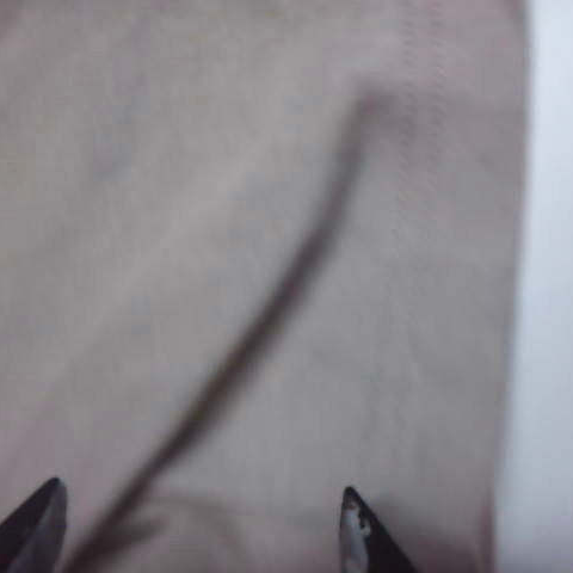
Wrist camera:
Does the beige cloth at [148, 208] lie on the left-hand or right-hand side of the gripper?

Left.

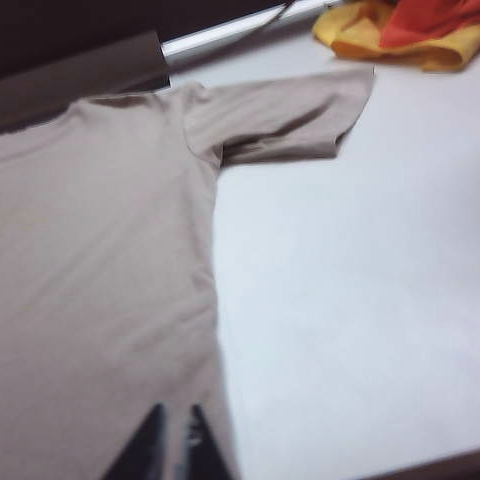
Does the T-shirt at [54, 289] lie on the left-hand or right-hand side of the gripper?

Left.

